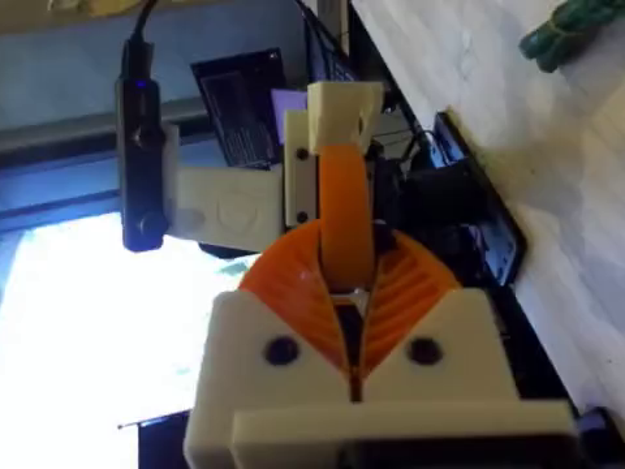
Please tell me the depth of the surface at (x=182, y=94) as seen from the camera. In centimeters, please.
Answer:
287 centimeters
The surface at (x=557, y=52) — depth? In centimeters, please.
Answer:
30 centimeters
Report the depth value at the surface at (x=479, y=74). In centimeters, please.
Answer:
45 centimeters
